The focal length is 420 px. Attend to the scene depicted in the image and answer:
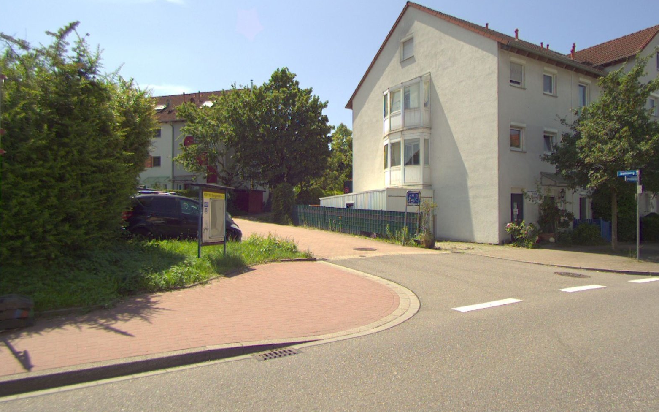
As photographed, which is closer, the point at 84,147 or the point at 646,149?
the point at 84,147

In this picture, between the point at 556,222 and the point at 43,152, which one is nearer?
the point at 43,152

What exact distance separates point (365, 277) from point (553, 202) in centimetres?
1517

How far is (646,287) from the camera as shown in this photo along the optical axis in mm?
8663

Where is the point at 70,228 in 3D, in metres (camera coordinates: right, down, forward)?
(-4.33, 0.36, 6.76)

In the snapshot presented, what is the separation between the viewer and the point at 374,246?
46.1 ft

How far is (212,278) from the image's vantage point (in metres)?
7.76

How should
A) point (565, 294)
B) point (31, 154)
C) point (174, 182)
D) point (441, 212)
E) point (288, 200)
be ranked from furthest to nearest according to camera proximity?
point (174, 182), point (288, 200), point (441, 212), point (565, 294), point (31, 154)

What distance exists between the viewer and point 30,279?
19.2ft

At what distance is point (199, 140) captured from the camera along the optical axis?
37952 millimetres

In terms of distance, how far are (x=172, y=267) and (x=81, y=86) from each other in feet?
10.9

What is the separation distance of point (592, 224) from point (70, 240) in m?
20.8

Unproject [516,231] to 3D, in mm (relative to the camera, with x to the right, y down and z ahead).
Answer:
(7523, 1003, 17075)

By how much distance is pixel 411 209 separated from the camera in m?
17.0

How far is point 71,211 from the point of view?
6837 mm

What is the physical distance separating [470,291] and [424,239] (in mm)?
8043

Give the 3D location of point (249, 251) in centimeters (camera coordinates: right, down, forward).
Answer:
(-204, 113, 1055)

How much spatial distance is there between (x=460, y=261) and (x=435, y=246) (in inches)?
167

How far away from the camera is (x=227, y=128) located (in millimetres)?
31781

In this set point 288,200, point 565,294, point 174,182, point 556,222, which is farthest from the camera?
point 174,182

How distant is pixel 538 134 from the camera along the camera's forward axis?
772 inches

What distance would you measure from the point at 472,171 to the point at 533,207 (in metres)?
3.34

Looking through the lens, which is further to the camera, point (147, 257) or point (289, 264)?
point (289, 264)
